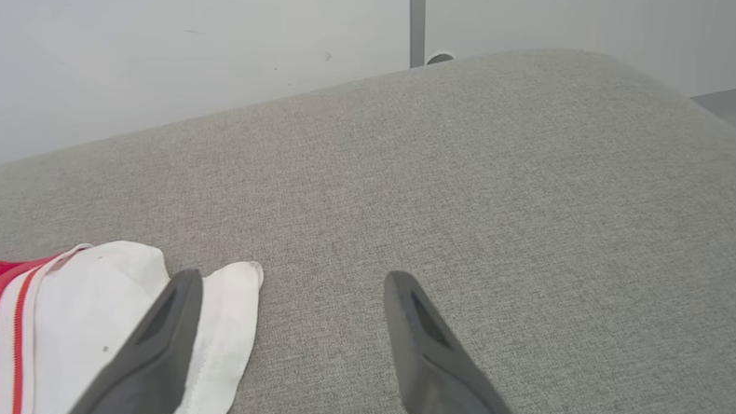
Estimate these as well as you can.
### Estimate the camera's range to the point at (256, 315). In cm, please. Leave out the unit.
21.5

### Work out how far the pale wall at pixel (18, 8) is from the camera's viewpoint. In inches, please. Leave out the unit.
16.3

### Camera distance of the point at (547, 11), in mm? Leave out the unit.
665

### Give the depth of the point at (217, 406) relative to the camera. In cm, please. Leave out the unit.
17.8

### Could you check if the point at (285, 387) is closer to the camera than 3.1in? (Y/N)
N

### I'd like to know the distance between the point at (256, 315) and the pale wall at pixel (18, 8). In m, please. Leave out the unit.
0.439

